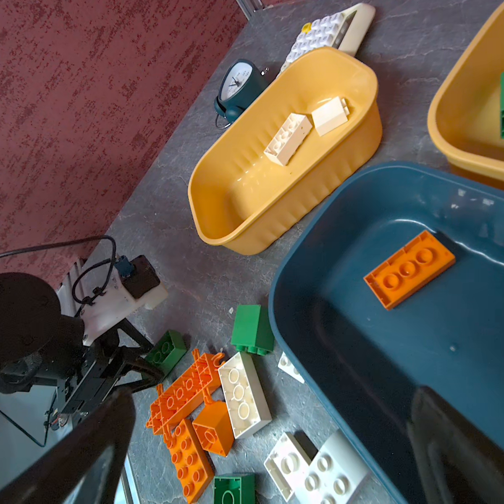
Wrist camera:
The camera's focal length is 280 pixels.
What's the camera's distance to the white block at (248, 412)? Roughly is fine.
26cm
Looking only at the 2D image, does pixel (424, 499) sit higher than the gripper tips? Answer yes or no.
No
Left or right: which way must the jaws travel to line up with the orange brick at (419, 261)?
Right
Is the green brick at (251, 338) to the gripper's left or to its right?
Left
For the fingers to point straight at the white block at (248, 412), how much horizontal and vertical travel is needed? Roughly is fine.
Left 2cm / down 15cm
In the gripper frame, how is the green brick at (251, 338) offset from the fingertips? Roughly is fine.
Left 2cm / down 11cm / forward 15cm
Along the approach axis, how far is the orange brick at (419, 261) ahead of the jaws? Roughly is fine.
14cm
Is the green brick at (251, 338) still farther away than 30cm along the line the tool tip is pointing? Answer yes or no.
No
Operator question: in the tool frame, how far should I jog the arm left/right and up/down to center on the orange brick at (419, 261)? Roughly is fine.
Right 12cm / down 3cm
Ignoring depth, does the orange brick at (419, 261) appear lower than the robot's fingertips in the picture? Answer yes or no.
No
